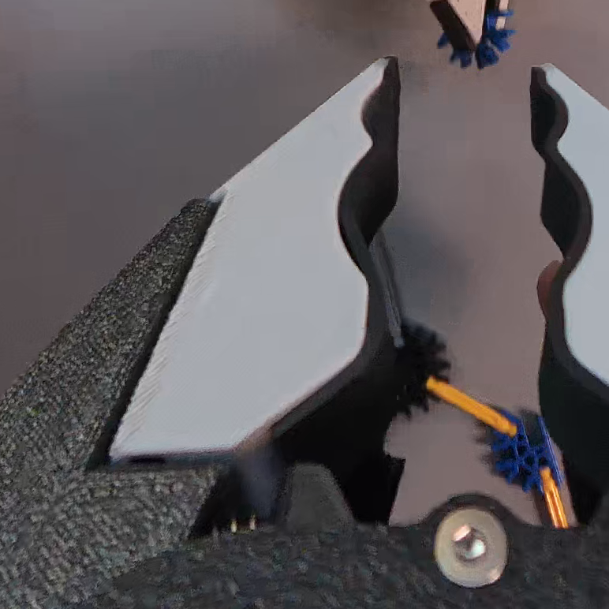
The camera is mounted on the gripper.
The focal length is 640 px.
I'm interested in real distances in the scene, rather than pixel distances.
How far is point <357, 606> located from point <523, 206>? 13.0 cm.
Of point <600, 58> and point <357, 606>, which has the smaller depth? Point <357, 606>.
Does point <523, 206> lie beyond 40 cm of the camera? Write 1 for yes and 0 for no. 0
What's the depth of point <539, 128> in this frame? 11.8 cm.
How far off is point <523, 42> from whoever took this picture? 16.0 cm.
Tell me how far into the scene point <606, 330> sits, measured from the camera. 7.2 cm.
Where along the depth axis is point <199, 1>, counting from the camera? 17.8 cm.
